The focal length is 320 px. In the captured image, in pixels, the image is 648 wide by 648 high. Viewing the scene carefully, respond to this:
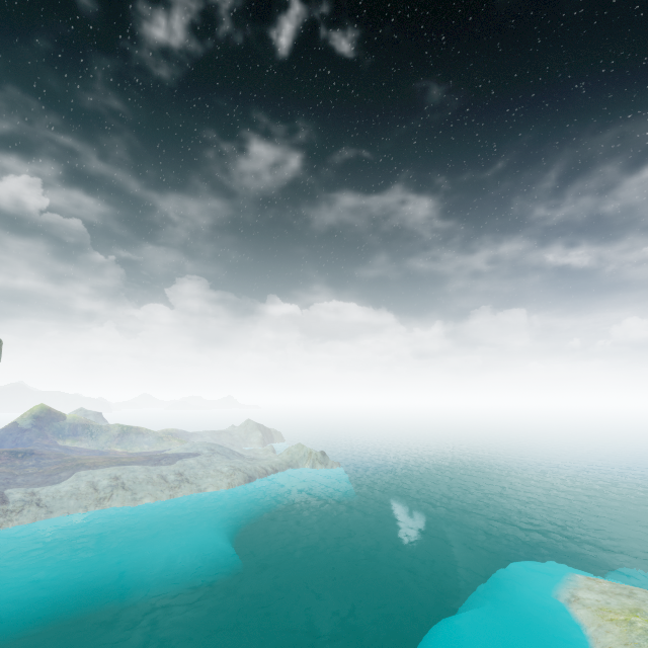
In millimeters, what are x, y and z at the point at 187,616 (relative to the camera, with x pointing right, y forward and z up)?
(-11473, 27297, -24610)

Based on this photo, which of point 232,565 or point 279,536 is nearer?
point 232,565

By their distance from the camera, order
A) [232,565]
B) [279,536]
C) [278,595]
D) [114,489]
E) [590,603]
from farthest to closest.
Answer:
[279,536]
[114,489]
[278,595]
[232,565]
[590,603]

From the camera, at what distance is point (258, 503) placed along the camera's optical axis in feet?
154

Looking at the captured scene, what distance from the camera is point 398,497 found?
241ft

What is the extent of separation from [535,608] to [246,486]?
36405 mm

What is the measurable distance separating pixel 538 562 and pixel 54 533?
43578 millimetres

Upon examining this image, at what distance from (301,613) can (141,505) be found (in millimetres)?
21004

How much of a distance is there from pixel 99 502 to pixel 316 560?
92.4 feet

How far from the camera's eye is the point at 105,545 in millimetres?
30625

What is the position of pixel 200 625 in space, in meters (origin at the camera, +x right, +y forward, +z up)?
(-10.37, 27.31, -25.39)

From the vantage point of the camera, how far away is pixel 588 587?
826 inches

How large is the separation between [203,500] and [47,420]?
133 feet

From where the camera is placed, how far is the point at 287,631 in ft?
98.5

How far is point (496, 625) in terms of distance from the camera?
62.1ft

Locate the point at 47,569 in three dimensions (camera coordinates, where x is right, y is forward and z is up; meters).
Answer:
(-22.24, 26.02, -19.71)

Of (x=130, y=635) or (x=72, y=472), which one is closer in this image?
(x=130, y=635)

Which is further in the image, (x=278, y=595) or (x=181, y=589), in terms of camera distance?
(x=278, y=595)

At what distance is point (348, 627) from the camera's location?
3139cm

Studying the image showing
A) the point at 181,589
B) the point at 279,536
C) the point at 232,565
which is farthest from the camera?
the point at 279,536

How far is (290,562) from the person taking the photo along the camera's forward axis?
43.2 m

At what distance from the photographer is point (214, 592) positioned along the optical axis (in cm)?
2909

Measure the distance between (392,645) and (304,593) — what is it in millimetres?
11377
